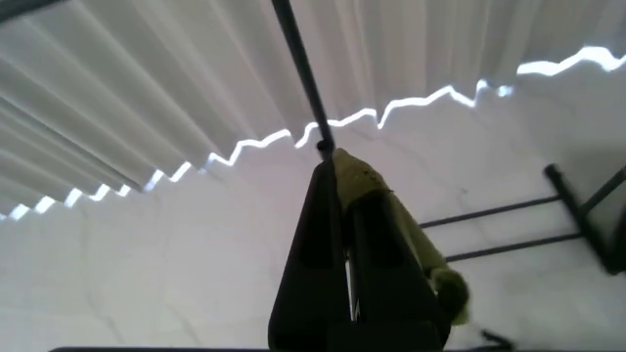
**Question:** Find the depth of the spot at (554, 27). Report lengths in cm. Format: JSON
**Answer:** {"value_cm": 124.6}

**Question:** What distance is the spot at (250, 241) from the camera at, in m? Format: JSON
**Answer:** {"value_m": 1.392}

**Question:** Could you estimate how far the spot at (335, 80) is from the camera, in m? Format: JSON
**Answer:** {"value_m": 1.381}

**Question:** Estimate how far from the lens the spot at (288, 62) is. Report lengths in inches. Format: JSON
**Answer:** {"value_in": 50.2}

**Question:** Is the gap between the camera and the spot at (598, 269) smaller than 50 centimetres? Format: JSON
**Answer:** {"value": false}

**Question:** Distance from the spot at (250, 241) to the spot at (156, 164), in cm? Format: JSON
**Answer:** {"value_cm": 67.2}

